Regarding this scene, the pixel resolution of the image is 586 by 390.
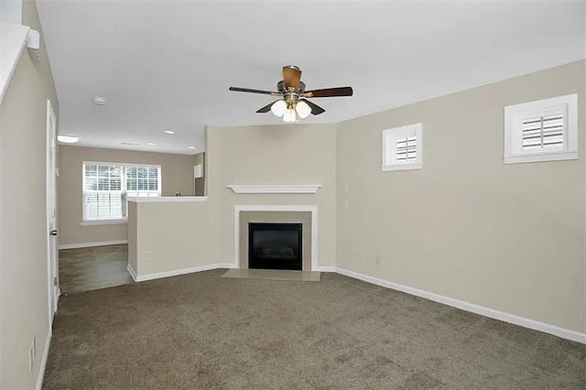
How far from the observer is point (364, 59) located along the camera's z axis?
8.86 ft

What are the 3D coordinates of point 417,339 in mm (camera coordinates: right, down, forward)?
(1093, 1270, 2775)

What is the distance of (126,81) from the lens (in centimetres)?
327

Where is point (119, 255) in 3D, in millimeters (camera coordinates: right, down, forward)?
(-3511, 1232, 6375)

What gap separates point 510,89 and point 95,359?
436 cm

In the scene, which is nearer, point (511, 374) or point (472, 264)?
point (511, 374)

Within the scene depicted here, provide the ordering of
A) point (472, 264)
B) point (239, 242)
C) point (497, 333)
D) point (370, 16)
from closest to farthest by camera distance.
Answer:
1. point (370, 16)
2. point (497, 333)
3. point (472, 264)
4. point (239, 242)

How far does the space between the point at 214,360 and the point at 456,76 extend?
334cm

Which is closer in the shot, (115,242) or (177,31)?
(177,31)

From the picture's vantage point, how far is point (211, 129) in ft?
17.3

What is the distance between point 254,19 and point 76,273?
5.00 m

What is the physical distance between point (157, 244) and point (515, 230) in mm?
4552

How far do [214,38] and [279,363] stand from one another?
248 cm

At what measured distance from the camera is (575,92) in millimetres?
2689

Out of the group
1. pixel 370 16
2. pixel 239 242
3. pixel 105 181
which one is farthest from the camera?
pixel 105 181

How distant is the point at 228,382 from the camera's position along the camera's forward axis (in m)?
2.14

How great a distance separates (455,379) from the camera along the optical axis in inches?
86.4

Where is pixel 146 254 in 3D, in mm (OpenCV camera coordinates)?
(-2166, 871, 4645)

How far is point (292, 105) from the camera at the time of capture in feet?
9.03

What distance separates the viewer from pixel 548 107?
9.40 feet

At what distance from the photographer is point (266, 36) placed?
90.5 inches

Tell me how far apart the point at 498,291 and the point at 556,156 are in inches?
55.5

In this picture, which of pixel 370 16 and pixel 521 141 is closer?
pixel 370 16
